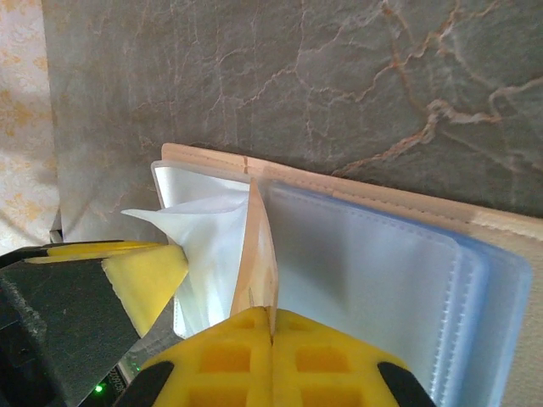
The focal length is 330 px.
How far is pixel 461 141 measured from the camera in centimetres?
7.0

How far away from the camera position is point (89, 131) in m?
0.281

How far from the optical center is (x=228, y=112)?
0.130 meters

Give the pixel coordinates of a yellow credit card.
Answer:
[256, 254]

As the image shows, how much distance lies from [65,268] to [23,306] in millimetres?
17

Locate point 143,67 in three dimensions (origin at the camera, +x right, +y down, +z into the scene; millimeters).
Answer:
(-73, -74, 184)

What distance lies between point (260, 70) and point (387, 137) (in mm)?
54

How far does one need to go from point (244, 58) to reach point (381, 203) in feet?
0.238

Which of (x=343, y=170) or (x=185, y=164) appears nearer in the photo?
(x=343, y=170)

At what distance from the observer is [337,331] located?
0.076 metres

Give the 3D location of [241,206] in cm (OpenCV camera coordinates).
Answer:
(-1.3, 0.2, 12.6)

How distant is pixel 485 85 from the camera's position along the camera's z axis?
0.066m

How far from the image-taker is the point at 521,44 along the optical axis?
6.1 centimetres

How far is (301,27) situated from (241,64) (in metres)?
0.030

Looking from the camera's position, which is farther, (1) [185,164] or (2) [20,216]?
(2) [20,216]

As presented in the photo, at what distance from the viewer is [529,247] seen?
0.063m

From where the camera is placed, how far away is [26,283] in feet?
0.372

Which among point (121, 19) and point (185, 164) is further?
point (121, 19)
